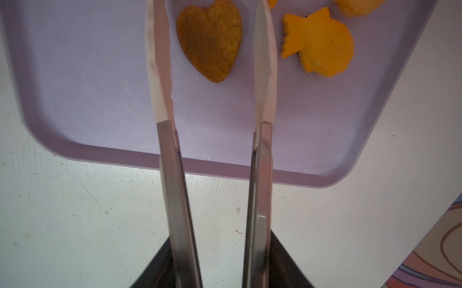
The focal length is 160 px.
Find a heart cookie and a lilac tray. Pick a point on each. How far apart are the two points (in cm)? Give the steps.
Heart cookie: pixel (209, 28), depth ≈ 12.4 cm
Lilac tray: pixel (76, 43), depth ≈ 12.4 cm
Difference across the image ≈ 10.3 cm
Depth difference = 12.4 - 12.4 = 0.0 cm
Straight-line distance = √(difference across the image² + depth difference²) = √(10.3² + 0.0²) = 10.3 cm
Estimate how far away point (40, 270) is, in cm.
20.2
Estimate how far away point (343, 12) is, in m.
0.132
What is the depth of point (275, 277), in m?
0.060
